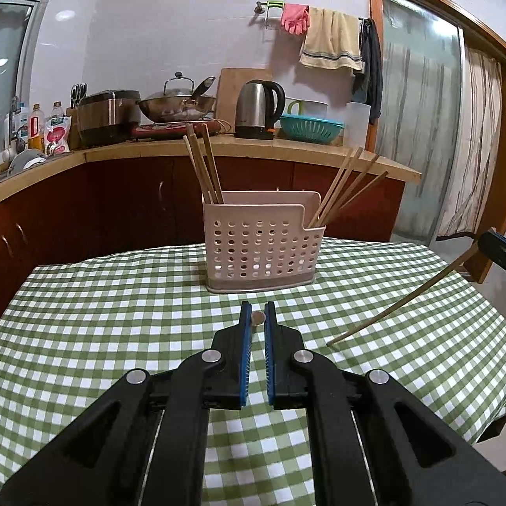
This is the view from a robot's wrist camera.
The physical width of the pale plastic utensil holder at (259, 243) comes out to 177 mm.
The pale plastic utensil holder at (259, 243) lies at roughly 340 mm from the camera.
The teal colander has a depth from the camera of 847 mm.
